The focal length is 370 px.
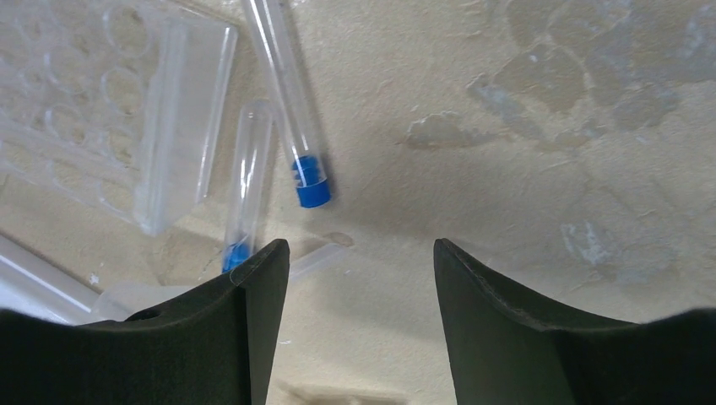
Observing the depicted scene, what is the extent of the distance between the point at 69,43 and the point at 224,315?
0.458ft

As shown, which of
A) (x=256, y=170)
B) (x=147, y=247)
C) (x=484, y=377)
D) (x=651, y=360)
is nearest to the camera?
(x=651, y=360)

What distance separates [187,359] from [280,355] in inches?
5.76

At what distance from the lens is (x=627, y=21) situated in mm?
117

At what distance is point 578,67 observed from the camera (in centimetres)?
12.4

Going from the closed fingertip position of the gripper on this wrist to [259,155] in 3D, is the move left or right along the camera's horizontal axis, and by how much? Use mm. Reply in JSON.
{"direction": "left", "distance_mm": 42}

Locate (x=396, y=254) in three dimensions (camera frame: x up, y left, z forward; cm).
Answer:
(-2.0, -1.4, 16.4)

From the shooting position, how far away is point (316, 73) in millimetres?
137

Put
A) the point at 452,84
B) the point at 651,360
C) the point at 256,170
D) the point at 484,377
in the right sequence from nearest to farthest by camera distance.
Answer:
the point at 651,360 < the point at 484,377 < the point at 452,84 < the point at 256,170

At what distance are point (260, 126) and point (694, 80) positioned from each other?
155 millimetres

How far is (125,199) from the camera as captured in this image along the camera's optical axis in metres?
0.171

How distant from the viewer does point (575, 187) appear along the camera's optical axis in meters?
0.141

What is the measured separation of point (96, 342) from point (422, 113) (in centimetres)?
12.0

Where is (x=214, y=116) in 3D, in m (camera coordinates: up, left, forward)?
(0.038, 0.061, 0.149)

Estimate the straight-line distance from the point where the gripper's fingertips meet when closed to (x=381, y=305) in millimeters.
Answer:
42

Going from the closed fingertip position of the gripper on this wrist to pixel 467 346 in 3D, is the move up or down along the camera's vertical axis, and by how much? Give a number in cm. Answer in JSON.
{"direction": "down", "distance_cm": 2.3}

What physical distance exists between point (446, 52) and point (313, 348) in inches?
6.10

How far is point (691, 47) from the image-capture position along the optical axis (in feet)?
0.387

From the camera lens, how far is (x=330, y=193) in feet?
0.494

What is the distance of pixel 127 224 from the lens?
17.7cm

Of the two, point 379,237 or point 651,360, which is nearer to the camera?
point 651,360

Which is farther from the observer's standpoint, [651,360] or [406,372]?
[406,372]

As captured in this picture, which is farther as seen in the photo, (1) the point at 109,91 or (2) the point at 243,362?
(1) the point at 109,91

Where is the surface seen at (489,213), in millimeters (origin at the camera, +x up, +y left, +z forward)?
(-2, -51, 150)

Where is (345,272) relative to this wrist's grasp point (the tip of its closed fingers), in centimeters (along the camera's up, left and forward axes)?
(-1.4, 0.7, 2.2)

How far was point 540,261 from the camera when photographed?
156 millimetres

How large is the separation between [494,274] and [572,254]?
70mm
